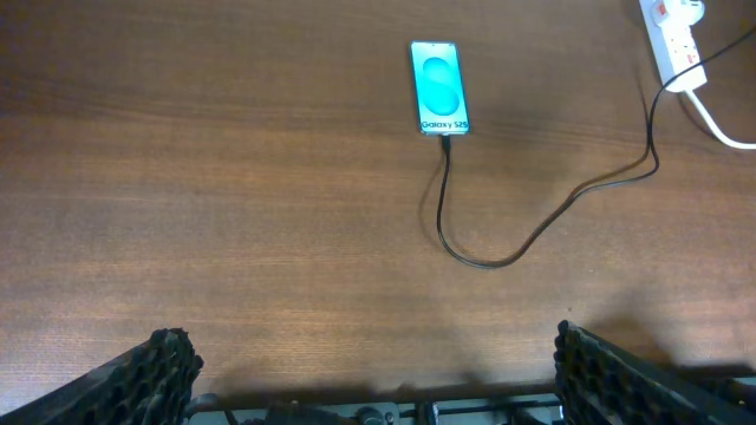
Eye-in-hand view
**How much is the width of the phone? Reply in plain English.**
For the phone, the width is 0.068 m.

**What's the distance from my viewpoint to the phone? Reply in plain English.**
Measured from the camera, the phone is 0.525 m away.

